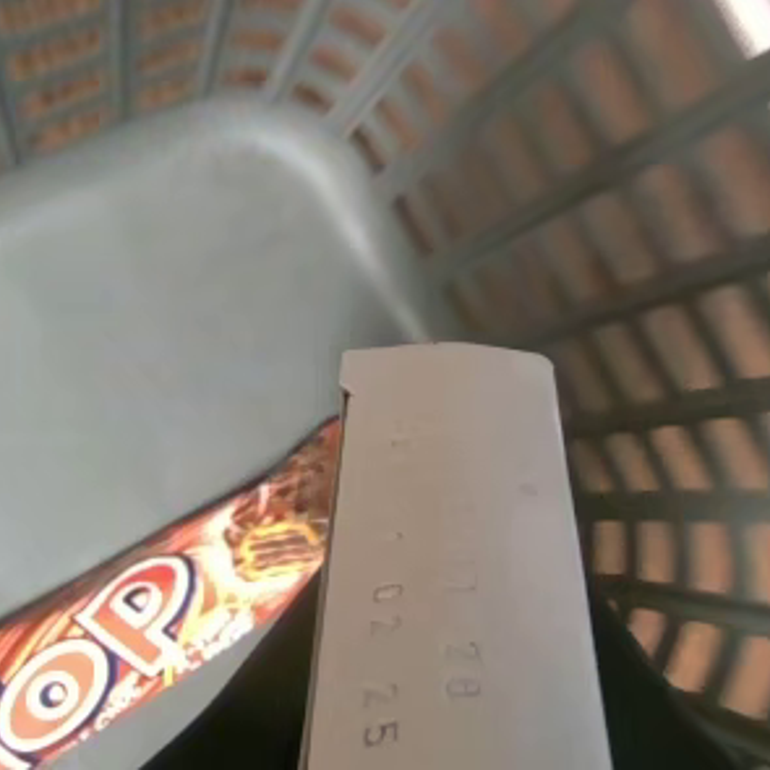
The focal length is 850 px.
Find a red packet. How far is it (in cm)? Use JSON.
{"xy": [19, 693], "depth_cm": 24.0}
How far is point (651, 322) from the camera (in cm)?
24.0
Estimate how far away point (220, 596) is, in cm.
26.7
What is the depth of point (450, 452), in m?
0.091
